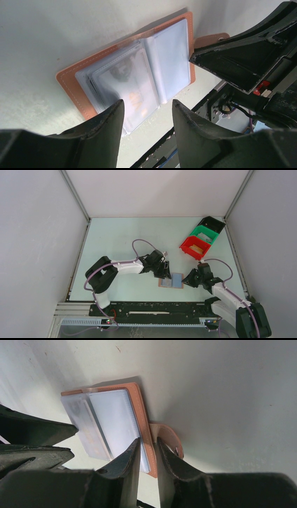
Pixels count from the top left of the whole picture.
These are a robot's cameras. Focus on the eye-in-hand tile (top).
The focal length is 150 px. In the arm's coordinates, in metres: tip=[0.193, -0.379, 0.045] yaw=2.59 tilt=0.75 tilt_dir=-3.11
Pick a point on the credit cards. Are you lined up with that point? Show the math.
Credit cards: at (135, 92)
Spot straight below the gripper: (136, 93)
Error right in the image: about -0.001 m
Error up in the image: about 0.002 m
Image right, in the arm's axes = (cos(yaw), sin(yaw)) = (cos(2.59), sin(2.59)) = (-0.852, 0.524)
Image up, in the arm's axes = (-sin(yaw), cos(yaw)) = (-0.524, -0.852)
Move = error right * image right + error up * image up = -0.001 * (-0.852, 0.524) + 0.002 * (-0.524, -0.852) = (0.000, -0.002) m
Goal = tip + move = (0.193, -0.379) + (0.000, -0.002) = (0.193, -0.381) m
Distance to move = sqrt(0.000^2 + (-0.002)^2) = 0.002 m
Lined up (within 0.02 m)? 0.002 < 0.02, so yes
